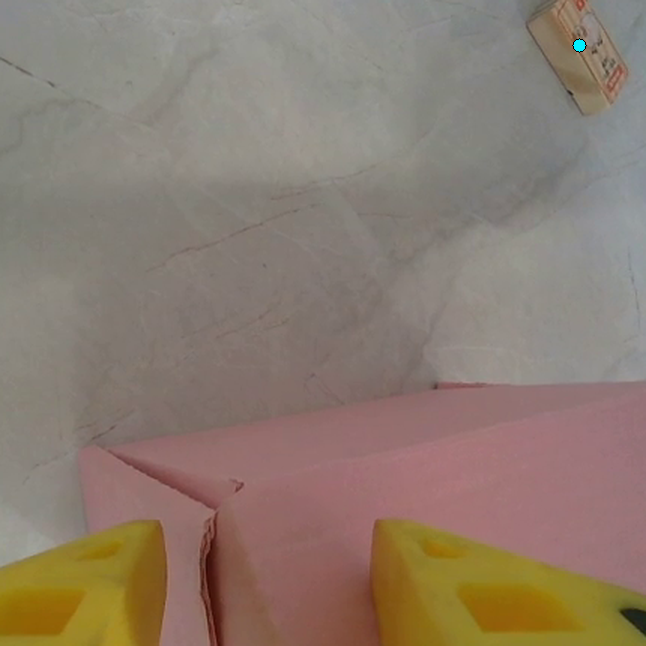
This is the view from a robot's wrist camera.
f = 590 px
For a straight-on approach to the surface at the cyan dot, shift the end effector 15.5 centimetres right and 7.2 centimetres up.
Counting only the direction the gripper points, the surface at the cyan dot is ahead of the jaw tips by 24.9 centimetres.
